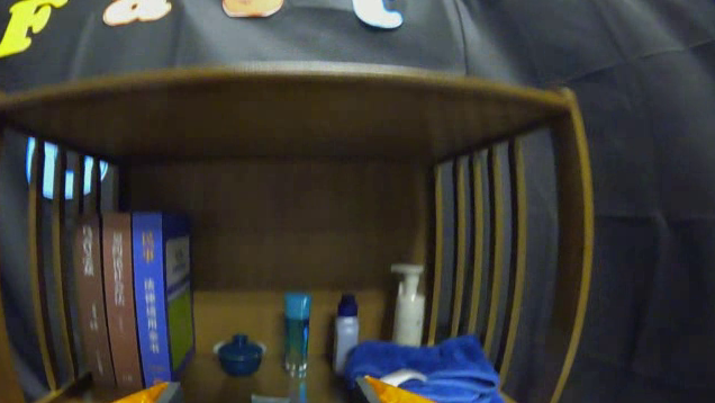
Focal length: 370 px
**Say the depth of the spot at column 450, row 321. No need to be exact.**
53 centimetres.

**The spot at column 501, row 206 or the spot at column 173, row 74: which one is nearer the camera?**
The spot at column 173, row 74.

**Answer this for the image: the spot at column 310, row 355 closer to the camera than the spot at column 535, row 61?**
Yes.

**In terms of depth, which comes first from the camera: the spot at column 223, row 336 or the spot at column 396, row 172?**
The spot at column 223, row 336.

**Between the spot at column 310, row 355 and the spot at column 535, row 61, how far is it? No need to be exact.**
109 centimetres.

